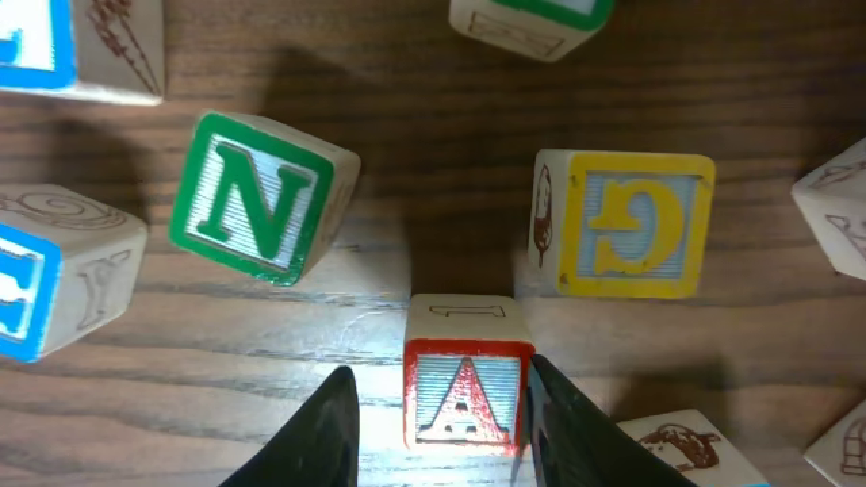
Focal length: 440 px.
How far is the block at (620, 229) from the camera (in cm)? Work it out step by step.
True size ≈ 3.0 cm
Edge pixels: (618, 297), (623, 153)
Size in pixels = √((623 - 618)² + (297 - 153)²) = 144 px
Depth = focal length × true size / size in pixels = 440 × 3.0 / 144 = 9.2 cm
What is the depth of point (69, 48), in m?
0.085
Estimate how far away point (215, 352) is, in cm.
13.0
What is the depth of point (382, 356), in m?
0.130
